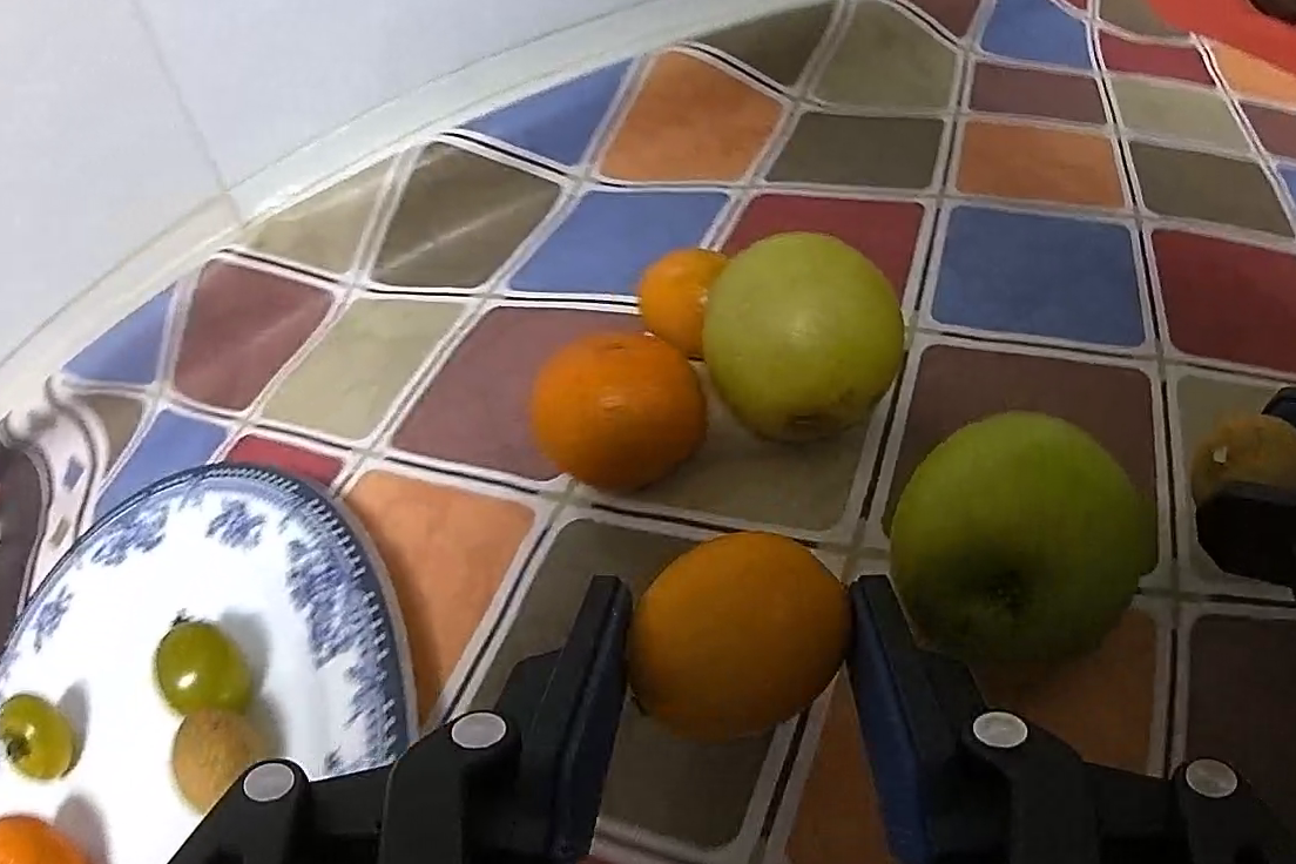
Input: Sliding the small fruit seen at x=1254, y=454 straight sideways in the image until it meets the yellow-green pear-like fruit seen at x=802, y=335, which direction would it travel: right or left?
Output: Left.
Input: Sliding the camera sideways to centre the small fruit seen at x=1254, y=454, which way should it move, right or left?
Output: Right.
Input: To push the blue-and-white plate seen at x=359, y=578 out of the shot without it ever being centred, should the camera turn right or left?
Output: Right.
